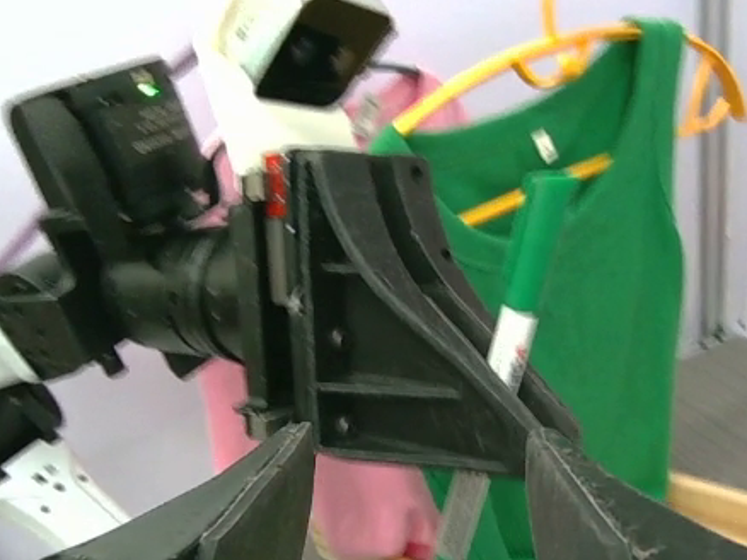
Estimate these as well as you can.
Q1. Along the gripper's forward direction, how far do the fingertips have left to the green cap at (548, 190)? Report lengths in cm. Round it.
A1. 7 centimeters forward.

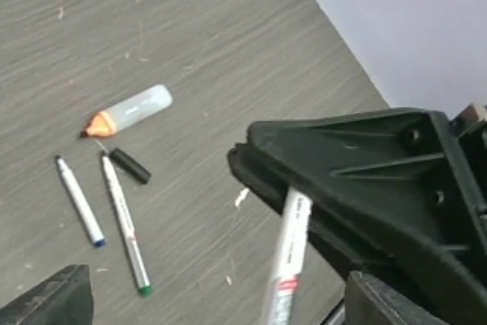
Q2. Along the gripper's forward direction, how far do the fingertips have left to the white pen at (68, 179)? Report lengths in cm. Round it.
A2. 26 centimeters forward.

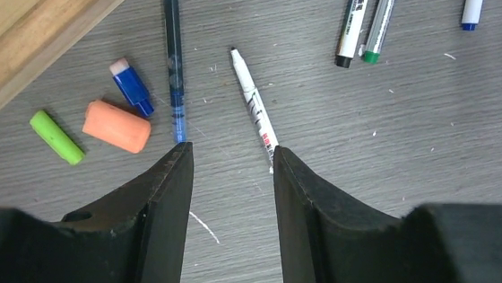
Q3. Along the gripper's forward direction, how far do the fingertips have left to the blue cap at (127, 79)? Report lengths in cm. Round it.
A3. 8 centimeters forward.

